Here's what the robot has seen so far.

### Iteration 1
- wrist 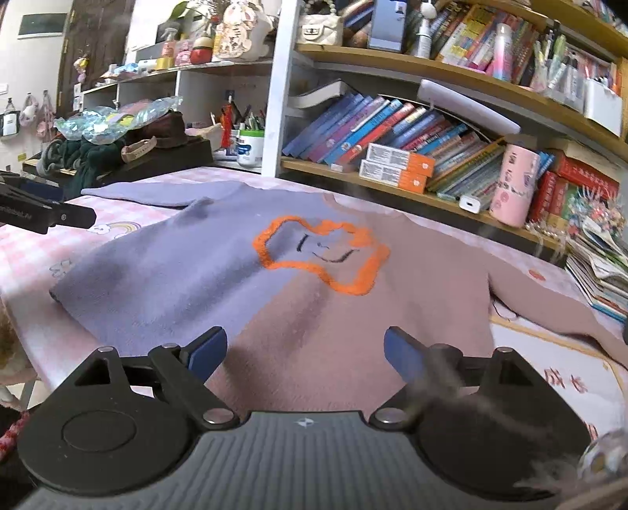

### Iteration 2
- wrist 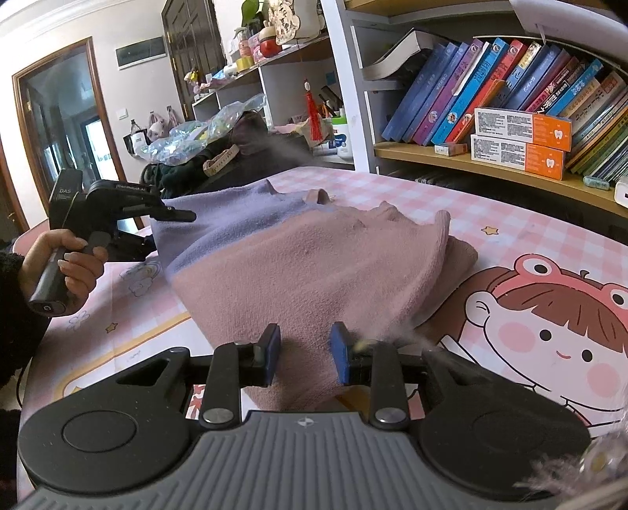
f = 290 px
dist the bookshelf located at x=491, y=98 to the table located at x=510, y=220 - 21 cm.
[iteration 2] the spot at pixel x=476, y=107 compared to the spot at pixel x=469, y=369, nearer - The spot at pixel x=469, y=369.
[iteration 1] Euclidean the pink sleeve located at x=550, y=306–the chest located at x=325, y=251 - 32 cm.
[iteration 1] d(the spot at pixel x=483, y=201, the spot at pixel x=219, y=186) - 55 cm.
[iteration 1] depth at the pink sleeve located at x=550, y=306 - 29 cm.
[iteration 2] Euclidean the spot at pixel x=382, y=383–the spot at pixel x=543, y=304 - 18 cm.
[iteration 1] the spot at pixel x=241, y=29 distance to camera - 54 cm.
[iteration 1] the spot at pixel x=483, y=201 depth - 55 cm.
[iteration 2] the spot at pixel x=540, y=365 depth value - 12 cm.
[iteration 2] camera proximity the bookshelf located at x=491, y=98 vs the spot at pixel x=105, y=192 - The spot at pixel x=105, y=192.
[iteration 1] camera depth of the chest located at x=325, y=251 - 32 cm.
